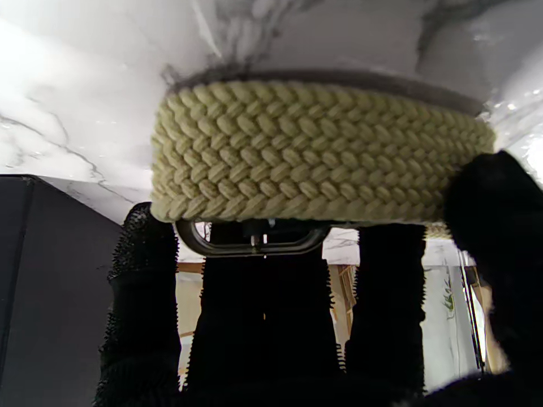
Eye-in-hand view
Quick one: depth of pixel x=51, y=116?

0.096 metres

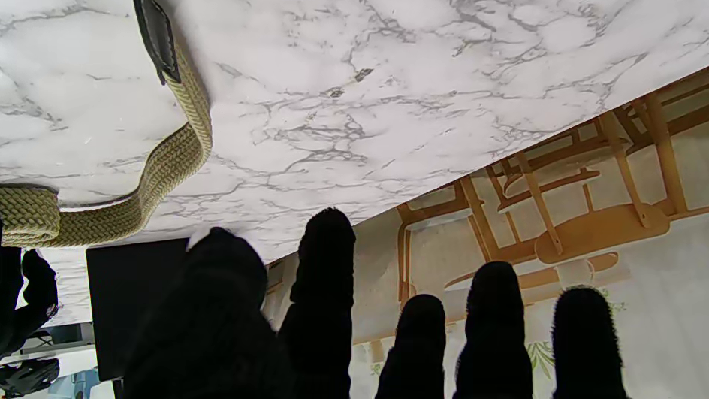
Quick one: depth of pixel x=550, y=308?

0.572 metres

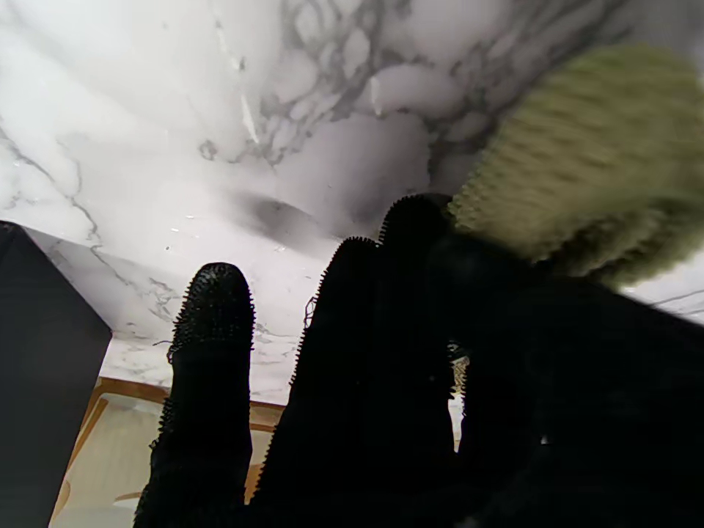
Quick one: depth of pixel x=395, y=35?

0.079 metres

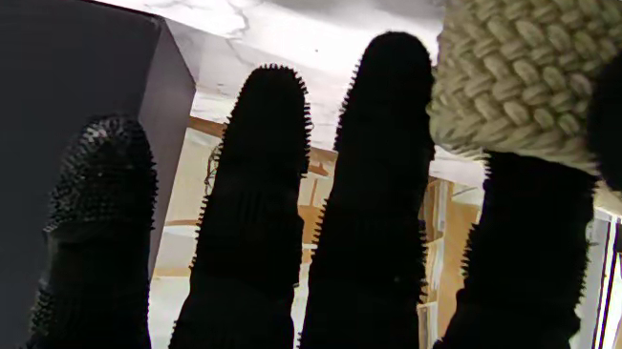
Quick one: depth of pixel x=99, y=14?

0.166 metres

